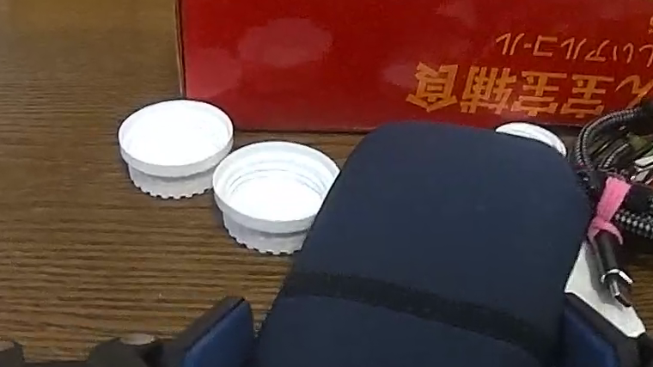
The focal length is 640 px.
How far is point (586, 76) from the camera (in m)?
0.257
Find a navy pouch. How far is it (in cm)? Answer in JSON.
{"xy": [432, 262], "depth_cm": 14.0}
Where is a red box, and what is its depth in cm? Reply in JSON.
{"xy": [492, 56], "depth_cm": 24.4}
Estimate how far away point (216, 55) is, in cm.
22.8
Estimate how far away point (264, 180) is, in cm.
20.4
